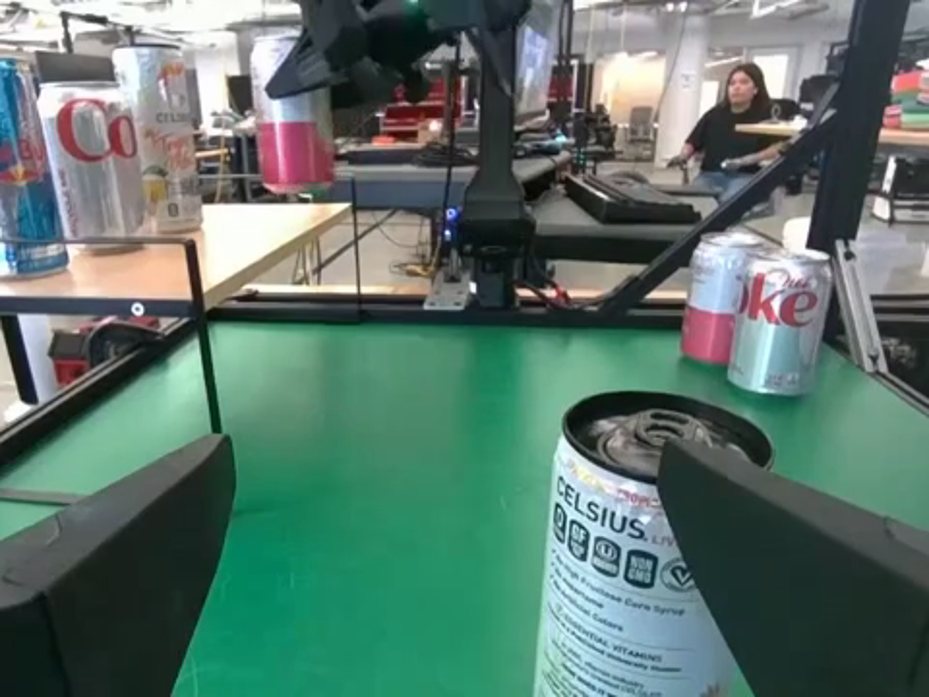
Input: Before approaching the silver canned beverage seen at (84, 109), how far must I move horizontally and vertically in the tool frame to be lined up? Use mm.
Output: left 229 mm and up 68 mm
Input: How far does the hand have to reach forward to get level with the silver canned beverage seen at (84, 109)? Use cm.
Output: 37 cm
